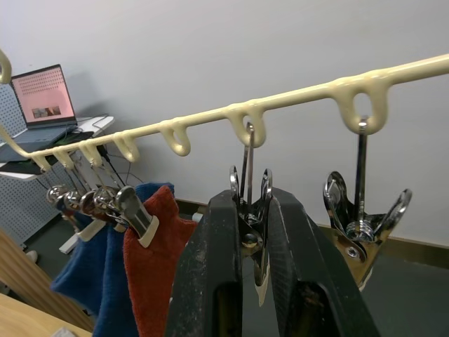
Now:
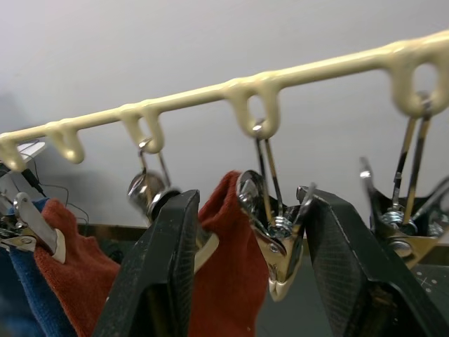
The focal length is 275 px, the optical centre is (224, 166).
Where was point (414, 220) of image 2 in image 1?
moved
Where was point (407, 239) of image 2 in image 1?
moved
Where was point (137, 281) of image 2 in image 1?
on the gripper
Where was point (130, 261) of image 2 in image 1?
on the gripper
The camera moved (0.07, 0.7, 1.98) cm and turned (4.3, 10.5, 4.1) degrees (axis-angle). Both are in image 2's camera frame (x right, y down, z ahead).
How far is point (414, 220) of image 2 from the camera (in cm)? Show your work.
In image 1: it moved, so can't triangulate
Depth ≈ 9.7 cm
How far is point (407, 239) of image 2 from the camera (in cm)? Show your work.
In image 1: it moved, so can't triangulate
Depth ≈ 9.5 cm
